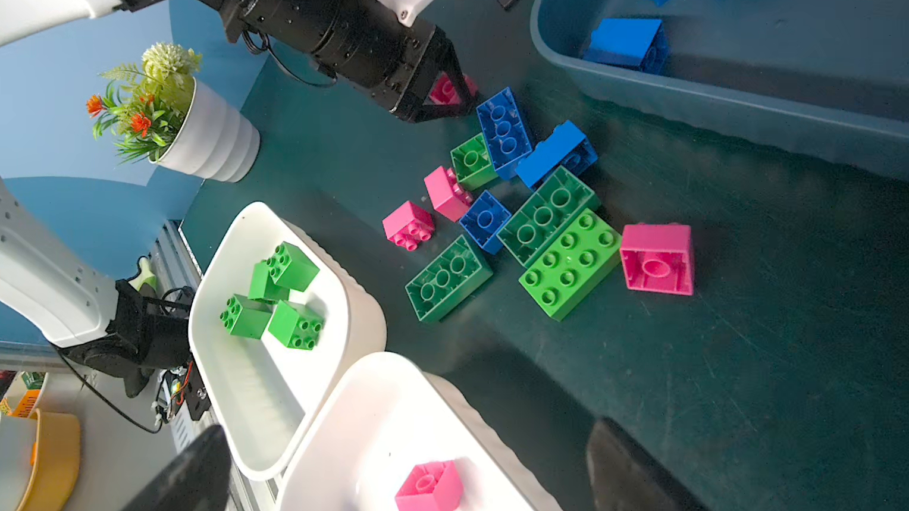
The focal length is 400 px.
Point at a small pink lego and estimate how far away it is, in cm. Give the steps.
Position in the image: (657, 254)
Edge pixels: (656, 225), (656, 291)
Size in pixels = 291 - 225 = 66 px
Real size ≈ 3.8 cm
Depth = focal length × real size / size in pixels = 400 × 3.8 / 66 = 23.0 cm
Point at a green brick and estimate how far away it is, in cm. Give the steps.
Position in the image: (458, 269)
Edge pixels: (413, 308), (479, 253)
Size in pixels = √((479 - 413)² + (308 - 253)²) = 86 px
Real size ≈ 6.8 cm
Depth = focal length × real size / size in pixels = 400 × 6.8 / 86 = 31.6 cm
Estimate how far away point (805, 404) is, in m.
0.185
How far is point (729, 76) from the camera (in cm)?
24.5
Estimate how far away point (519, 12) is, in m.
0.370
